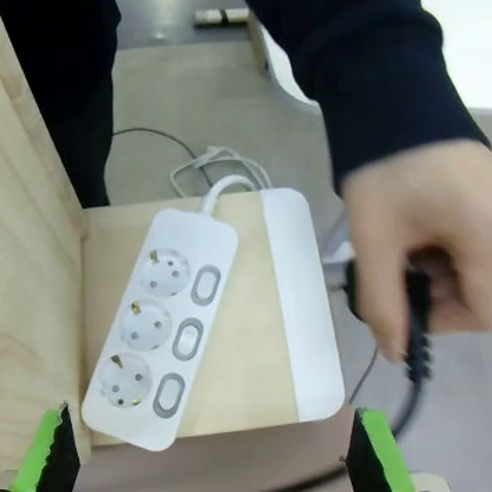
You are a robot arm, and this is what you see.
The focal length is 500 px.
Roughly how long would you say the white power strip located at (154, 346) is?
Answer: Around 17.6 cm
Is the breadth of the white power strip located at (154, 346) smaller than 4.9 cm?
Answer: No
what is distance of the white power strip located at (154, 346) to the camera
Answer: Around 35.4 cm
